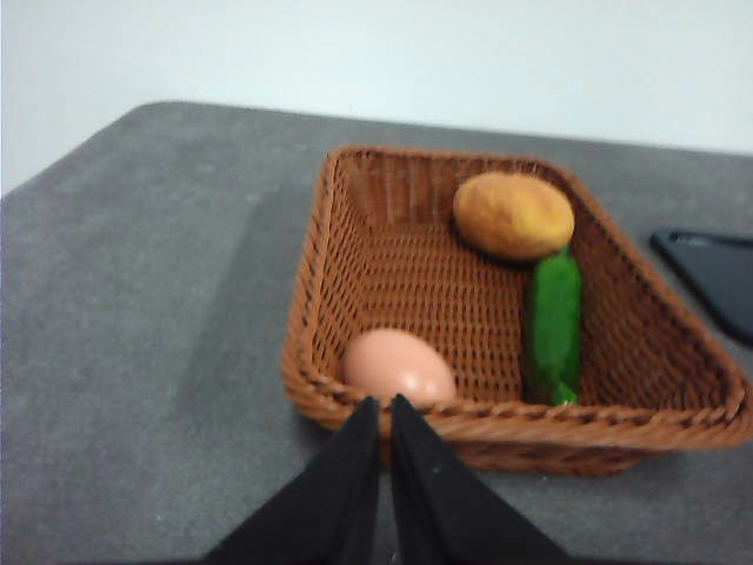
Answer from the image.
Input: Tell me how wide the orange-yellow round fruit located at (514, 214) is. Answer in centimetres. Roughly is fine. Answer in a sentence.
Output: The width of the orange-yellow round fruit located at (514, 214) is 8 centimetres.
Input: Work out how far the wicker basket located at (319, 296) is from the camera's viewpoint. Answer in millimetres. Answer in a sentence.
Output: The wicker basket located at (319, 296) lies at roughly 257 millimetres from the camera.
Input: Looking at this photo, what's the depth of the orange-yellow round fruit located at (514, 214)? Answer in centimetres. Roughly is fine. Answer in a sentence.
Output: The range from the camera to the orange-yellow round fruit located at (514, 214) is 35 centimetres.
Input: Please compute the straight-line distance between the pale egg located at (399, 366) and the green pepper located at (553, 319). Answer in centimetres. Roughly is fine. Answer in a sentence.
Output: The direct distance between the pale egg located at (399, 366) and the green pepper located at (553, 319) works out to 11 centimetres.
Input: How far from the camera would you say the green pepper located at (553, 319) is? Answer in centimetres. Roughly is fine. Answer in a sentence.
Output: Along the camera's viewing axis, the green pepper located at (553, 319) is 30 centimetres out.
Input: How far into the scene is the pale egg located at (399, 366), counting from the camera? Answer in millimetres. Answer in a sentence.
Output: Looking through the camera, the pale egg located at (399, 366) is about 236 millimetres away.
